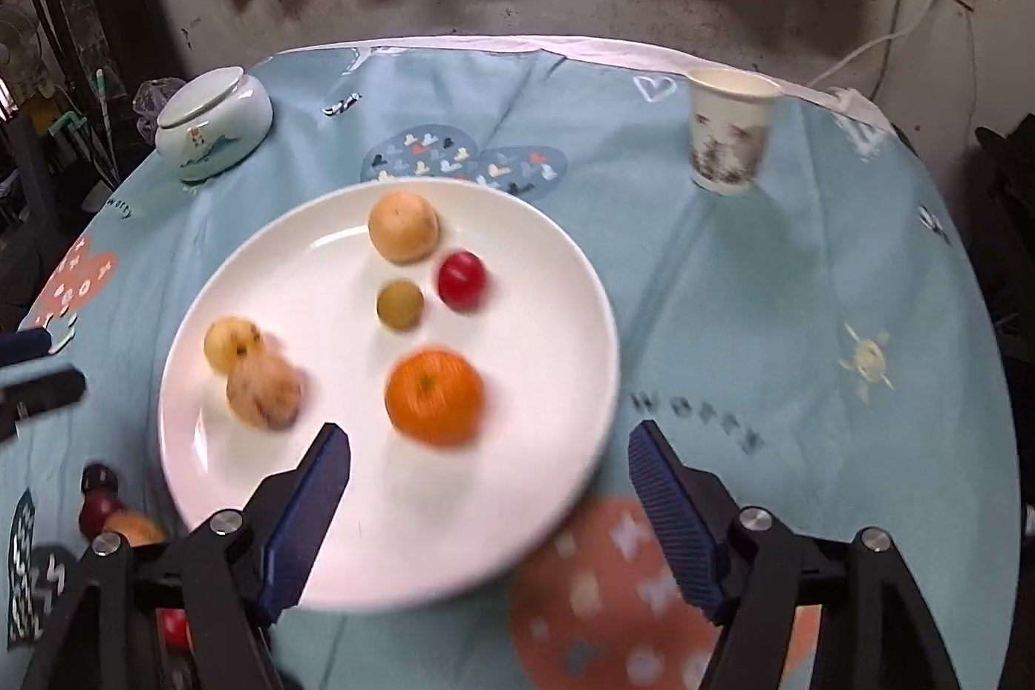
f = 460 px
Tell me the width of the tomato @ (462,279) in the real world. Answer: ~2.8 cm
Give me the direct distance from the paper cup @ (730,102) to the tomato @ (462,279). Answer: ~20.6 cm
